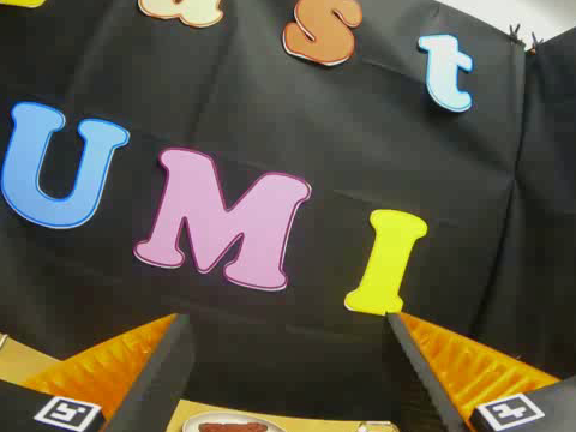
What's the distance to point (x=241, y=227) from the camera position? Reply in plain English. It's about 87.1 cm away.
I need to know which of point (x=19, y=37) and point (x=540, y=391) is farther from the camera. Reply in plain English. Point (x=19, y=37) lies farther out.
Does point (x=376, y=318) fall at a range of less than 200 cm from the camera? Yep.
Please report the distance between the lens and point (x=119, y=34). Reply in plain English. Its depth is about 82.4 cm.
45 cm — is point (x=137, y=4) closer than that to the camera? Nope.
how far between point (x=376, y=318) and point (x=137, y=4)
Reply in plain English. 110.4 cm or so.
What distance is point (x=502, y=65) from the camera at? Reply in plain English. It's roughly 102.3 cm from the lens.
